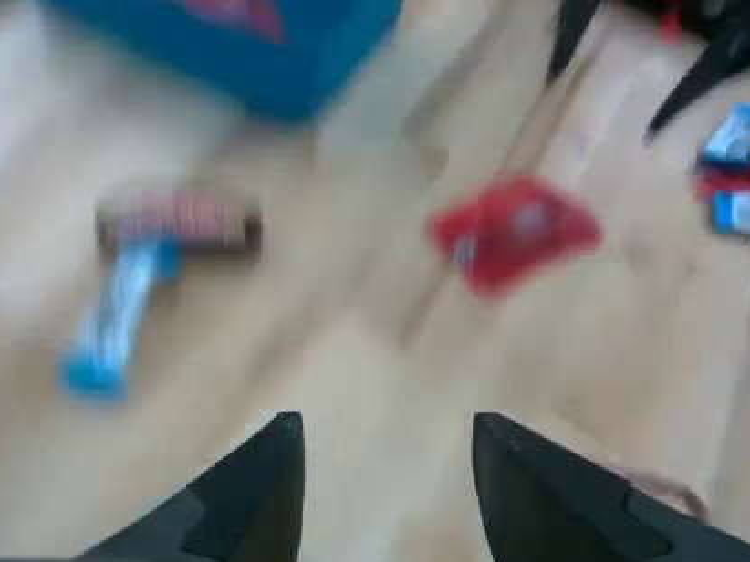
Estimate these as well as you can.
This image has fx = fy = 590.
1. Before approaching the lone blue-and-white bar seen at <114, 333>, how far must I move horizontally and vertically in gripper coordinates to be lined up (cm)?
left 12 / down 4
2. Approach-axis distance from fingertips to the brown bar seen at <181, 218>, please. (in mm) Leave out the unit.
230
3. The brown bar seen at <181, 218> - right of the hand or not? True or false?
False
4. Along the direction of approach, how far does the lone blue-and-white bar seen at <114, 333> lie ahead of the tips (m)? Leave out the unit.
0.18
